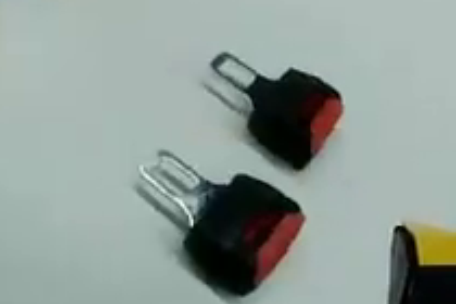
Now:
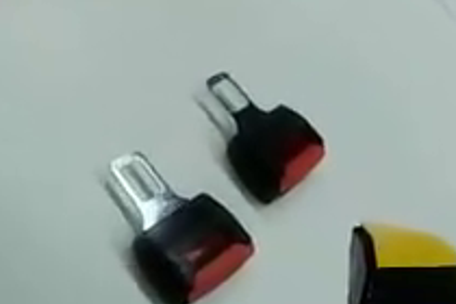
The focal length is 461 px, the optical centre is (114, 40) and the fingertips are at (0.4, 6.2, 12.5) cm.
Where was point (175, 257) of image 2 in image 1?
[231, 244]
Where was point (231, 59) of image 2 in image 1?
[227, 38]
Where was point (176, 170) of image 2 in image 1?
[205, 158]
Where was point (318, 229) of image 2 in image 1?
[353, 186]
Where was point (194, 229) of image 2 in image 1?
[241, 212]
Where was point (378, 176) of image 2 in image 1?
[400, 119]
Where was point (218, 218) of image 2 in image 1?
[261, 195]
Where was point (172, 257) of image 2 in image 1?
[228, 245]
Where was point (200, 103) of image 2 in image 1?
[209, 87]
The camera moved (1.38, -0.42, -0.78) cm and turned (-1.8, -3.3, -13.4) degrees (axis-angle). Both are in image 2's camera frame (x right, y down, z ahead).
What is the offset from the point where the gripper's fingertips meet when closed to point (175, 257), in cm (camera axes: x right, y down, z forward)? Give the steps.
In image 1: (231, 244)
Lens distortion: significant, but it mostly cancels in the depth
Corrected for the turn = (231, 244) rotated by (1.8, 3.3, 13.4) degrees = (208, 254)
Disparity in x = 208 - 175 = 33 px
Pixels from centre = 208 - 114 = 94 px
Depth = (focal length * move right - pixels from centre * move ahead) / disparity = (461 * 1.38 - 94 * (-0.78)) / 33 = (636.18 - (-73.32)) / 33 = 709.5 / 33 = 21.5 cm
Right of the camera ~ 3.1 cm
Down from the camera ~ 11.0 cm
Offset = (right, down, depth) - fingertips = (3.1, 11.0, 21.5) - (0.4, 6.2, 12.5) = (2.7, 4.8, 9.0) cm
Would the fingertips close on that exact spot? no
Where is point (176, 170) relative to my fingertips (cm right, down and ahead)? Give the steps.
In image 1: (205, 158)
Lens distortion: small
Corrected for the turn = (205, 158) rotated by (1.8, 3.3, 13.4) degrees = (203, 165)
Disparity in x = 203 - 176 = 27 px
Pixels from centre = 203 - 114 = 89 px
Depth = (focal length * move right - pixels from centre * move ahead) / disparity = (461 * 1.38 - 89 * (-0.78)) / 27 = (636.18 - (-69.42)) / 27 = 705.6 / 27 = 26.1 cm
Right of the camera ~ 3.7 cm
Down from the camera ~ 7.6 cm
Offset = (right, down, depth) - fingertips = (3.7, 7.6, 26.1) - (0.4, 6.2, 12.5) = (3.3, 1.4, 13.6) cm
Would the fingertips close on that exact spot? no
